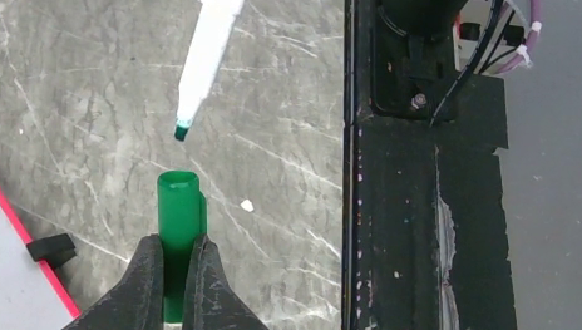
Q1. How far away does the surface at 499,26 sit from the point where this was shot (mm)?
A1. The surface at 499,26 sits about 503 mm away.

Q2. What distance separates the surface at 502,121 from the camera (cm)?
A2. Around 47.4 cm.

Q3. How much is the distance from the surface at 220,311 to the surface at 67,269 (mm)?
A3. Roughly 304 mm.

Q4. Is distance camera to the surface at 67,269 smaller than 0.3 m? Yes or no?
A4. no

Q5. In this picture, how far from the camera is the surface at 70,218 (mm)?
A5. The camera is 371 mm from the surface at 70,218.

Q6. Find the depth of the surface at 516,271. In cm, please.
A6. Looks like 42.5 cm.

